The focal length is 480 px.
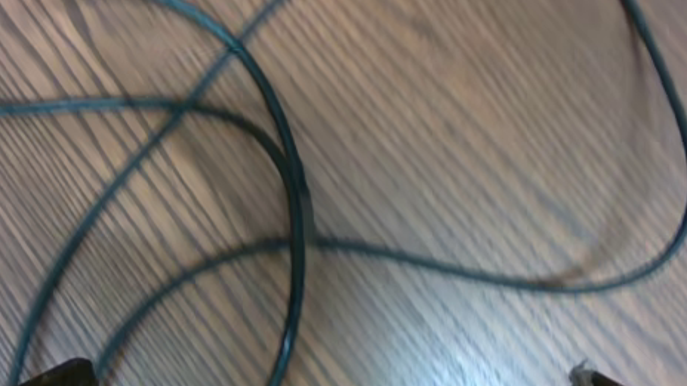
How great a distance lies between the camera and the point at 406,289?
202 mm

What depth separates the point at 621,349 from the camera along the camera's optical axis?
209 mm

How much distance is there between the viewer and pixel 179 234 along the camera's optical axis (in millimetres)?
195

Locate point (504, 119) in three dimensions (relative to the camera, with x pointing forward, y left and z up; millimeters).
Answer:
(221, -73, 33)

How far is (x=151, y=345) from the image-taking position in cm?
18.7

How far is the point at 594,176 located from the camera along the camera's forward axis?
0.22 m

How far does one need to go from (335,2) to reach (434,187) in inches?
3.72

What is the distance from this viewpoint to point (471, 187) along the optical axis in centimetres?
21.4

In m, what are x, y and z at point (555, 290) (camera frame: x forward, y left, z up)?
(0.210, -0.093, -0.043)

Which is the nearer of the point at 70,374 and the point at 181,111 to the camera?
the point at 70,374

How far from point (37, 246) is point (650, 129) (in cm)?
27.4

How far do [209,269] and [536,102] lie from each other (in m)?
0.16

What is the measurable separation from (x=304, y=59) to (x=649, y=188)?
16.9cm

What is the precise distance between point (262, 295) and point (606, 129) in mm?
174

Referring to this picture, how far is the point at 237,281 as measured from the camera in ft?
0.64

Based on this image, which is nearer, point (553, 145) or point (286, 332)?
point (286, 332)

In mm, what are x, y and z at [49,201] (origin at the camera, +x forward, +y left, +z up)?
(192, 119, -4)

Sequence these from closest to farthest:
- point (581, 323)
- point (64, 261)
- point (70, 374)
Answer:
1. point (70, 374)
2. point (64, 261)
3. point (581, 323)

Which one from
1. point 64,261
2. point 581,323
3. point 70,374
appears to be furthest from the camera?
point 581,323

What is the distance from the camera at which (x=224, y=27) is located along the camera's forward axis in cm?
21.3

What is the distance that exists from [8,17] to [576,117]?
9.95 inches

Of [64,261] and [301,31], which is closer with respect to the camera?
[64,261]

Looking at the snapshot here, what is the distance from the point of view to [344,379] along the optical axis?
0.632 ft
